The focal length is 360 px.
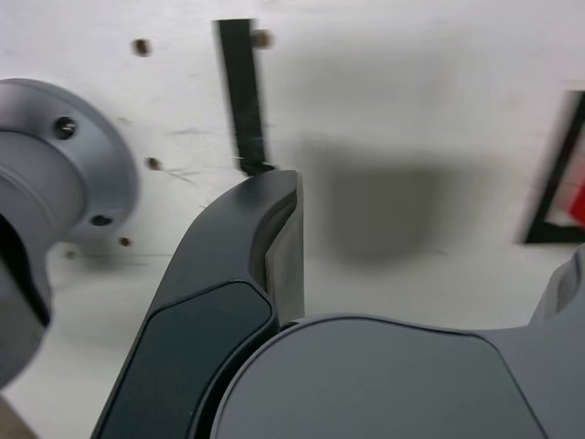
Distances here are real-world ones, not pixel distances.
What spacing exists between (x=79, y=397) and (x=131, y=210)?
0.24 metres

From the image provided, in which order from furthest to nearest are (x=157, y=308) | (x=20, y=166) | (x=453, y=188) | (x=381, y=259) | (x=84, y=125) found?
(x=381, y=259) > (x=453, y=188) > (x=84, y=125) > (x=20, y=166) > (x=157, y=308)

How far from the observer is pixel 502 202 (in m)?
0.24

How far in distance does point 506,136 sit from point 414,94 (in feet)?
0.21

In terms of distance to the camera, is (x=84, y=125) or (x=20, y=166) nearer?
(x=20, y=166)

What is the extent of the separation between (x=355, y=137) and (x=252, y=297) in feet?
0.53

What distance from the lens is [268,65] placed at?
0.19 metres

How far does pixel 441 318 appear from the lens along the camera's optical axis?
299 mm

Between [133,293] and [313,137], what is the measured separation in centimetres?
18.5

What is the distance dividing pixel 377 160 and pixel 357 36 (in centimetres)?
7.2

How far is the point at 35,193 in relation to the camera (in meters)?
0.17

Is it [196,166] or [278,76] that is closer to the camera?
[278,76]

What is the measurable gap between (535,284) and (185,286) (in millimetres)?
298

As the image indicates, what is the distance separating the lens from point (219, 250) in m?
0.08

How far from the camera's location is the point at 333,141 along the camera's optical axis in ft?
0.70

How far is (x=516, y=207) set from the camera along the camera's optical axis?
24.0cm

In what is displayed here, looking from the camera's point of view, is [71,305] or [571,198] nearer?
[571,198]

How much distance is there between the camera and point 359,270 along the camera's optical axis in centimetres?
27.0

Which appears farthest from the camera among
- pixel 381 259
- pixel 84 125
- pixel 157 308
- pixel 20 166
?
pixel 381 259

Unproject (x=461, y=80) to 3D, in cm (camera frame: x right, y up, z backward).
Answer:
(9.4, 7.7, -19.5)

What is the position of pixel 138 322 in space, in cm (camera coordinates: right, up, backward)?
(-12.7, -8.6, -29.8)

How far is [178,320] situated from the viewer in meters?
0.07

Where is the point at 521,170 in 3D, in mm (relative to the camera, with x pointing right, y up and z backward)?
(147, 32, -225)
